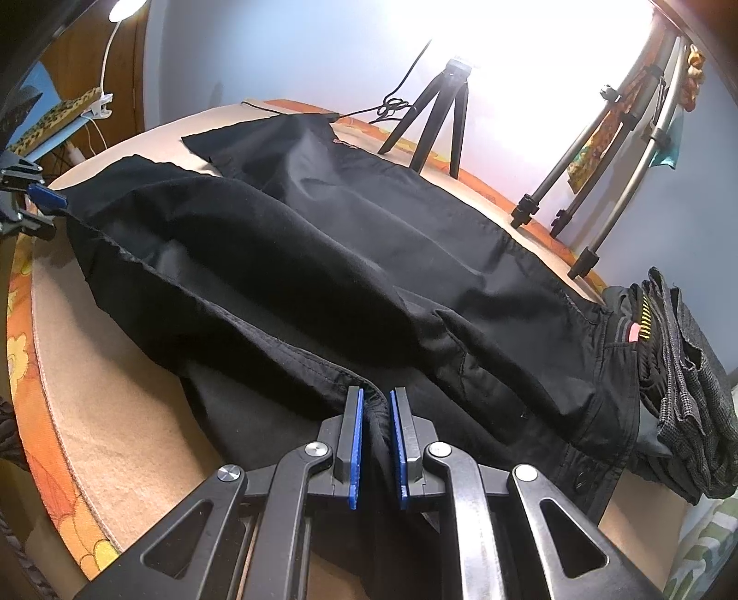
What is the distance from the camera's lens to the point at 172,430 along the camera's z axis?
117 mm

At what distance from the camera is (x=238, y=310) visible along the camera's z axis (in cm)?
16.5

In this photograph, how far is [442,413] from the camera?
150mm

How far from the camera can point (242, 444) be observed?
0.117 metres

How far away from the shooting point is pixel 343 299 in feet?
0.522

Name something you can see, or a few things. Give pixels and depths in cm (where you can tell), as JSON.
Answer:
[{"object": "pants", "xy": [323, 259], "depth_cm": 15.9}, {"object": "peach bed", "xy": [116, 369]}]

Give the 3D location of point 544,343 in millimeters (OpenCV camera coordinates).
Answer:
(151, 23, 211)

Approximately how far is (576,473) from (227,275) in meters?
0.283

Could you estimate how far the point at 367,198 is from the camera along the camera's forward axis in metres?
0.270

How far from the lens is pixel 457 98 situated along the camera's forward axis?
11.31 inches

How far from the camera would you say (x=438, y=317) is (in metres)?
0.166

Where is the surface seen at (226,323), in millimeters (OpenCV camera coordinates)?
(-70, 3, 128)

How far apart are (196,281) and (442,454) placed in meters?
0.181

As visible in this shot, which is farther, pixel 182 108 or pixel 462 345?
pixel 182 108

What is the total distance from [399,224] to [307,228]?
0.097m

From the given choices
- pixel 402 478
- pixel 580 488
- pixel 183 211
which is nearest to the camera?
pixel 402 478

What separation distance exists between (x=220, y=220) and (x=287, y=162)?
0.091m

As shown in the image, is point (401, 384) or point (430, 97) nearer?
point (401, 384)
